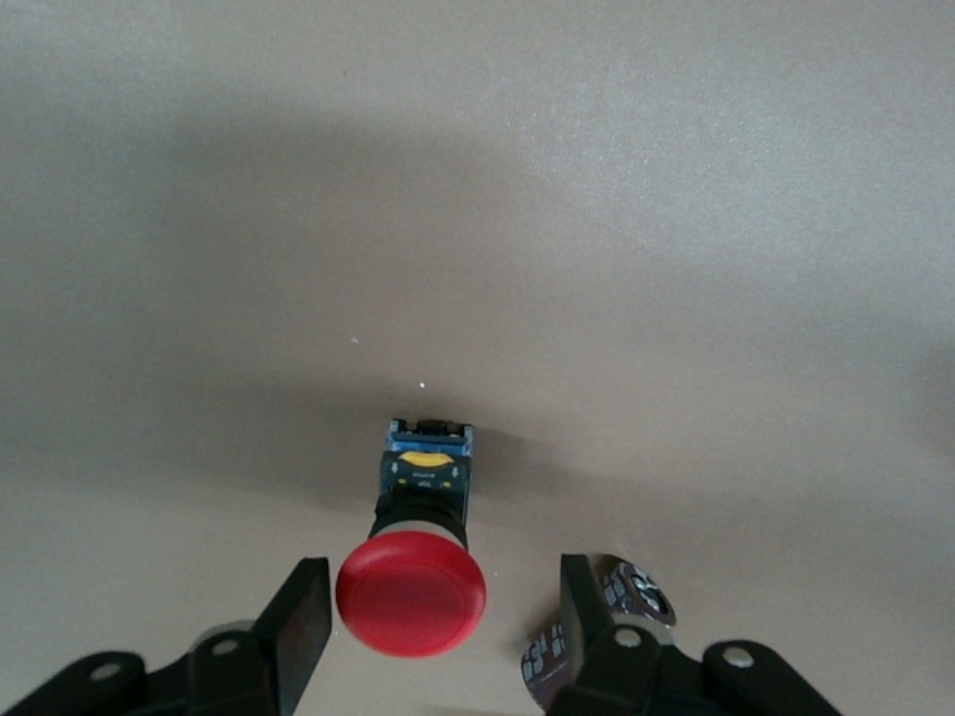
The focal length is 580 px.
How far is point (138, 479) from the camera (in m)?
0.214
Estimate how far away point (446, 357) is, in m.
0.202
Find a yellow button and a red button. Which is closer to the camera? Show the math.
Yellow button: at (420, 458), depth ≈ 17.9 cm
Red button: at (409, 589), depth ≈ 14.3 cm
Depths: 14.3 < 17.9
Closer: red button
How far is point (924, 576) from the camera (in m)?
0.241
